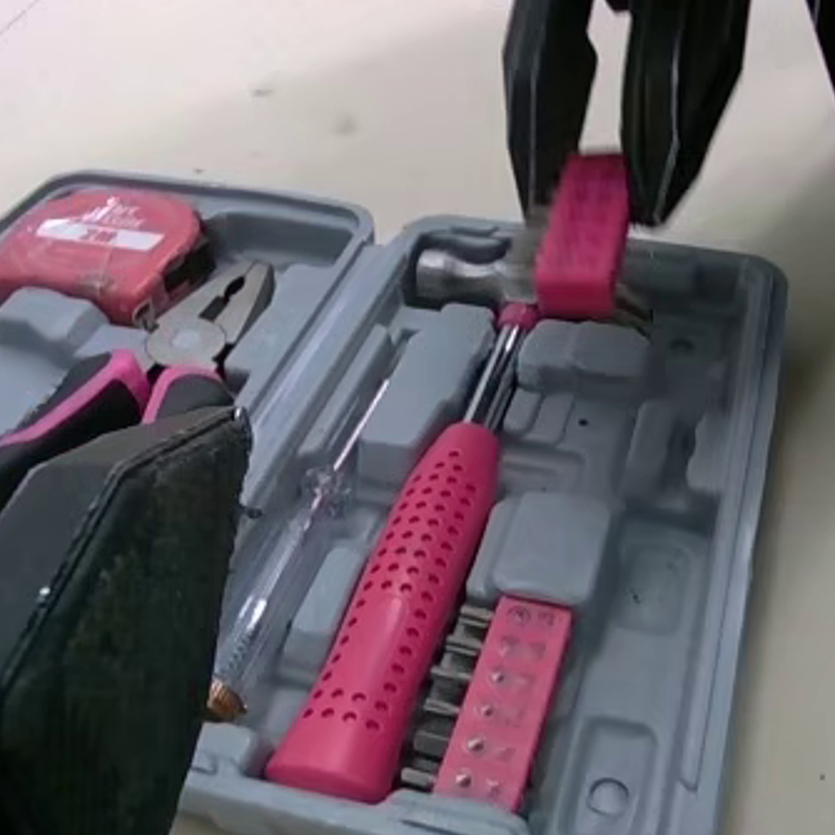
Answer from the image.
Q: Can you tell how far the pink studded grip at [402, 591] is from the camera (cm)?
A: The pink studded grip at [402, 591] sits about 20.6 cm away.
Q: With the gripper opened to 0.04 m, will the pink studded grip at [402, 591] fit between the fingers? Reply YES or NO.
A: YES
